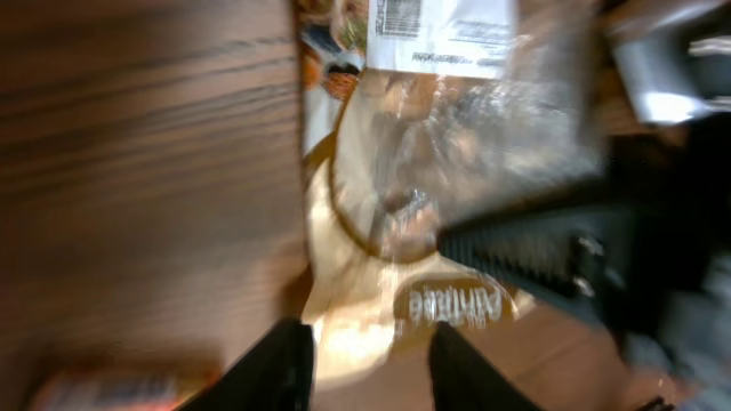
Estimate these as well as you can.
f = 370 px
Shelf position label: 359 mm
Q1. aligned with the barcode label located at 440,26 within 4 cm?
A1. no

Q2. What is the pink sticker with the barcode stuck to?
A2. The sticker with the barcode is white, not pink, and it is on a clear plastic-windowed package.

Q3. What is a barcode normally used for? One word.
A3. Scanning

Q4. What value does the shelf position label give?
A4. The shelf position label gives 359 mm.

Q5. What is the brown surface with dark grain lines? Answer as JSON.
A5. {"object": "wooden tabletop"}

